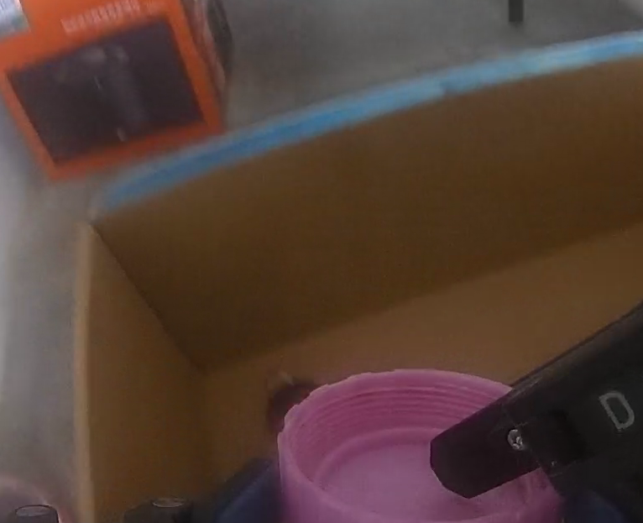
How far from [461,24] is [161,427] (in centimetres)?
137.2

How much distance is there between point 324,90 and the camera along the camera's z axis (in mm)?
1296

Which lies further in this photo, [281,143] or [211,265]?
[211,265]

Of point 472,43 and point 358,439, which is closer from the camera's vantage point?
point 358,439

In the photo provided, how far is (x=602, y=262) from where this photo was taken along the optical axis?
11.41 inches

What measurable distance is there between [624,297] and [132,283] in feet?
0.724

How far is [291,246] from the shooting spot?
10.03 inches

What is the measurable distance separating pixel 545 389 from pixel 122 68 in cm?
117.3

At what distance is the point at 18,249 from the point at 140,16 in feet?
1.700

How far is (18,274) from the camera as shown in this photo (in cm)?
113.8

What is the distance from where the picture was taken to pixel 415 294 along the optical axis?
0.292 metres

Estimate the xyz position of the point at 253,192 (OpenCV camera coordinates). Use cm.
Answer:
(-2.5, -2.6, 23.3)

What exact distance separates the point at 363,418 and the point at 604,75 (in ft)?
0.554

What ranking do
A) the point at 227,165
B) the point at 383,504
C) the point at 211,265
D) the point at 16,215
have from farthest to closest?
the point at 16,215 > the point at 211,265 > the point at 227,165 > the point at 383,504

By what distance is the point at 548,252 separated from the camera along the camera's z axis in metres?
0.296

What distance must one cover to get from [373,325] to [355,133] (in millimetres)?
102

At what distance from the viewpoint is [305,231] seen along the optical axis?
9.88 inches

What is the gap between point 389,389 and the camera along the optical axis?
0.543 ft

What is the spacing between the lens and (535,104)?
0.233m

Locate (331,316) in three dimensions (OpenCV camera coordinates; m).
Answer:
(0.004, 0.025, 0.288)

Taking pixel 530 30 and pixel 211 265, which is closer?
pixel 211 265

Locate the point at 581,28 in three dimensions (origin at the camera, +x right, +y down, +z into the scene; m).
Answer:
(0.573, -0.552, 1.294)

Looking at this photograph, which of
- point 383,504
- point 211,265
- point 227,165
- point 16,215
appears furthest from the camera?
point 16,215
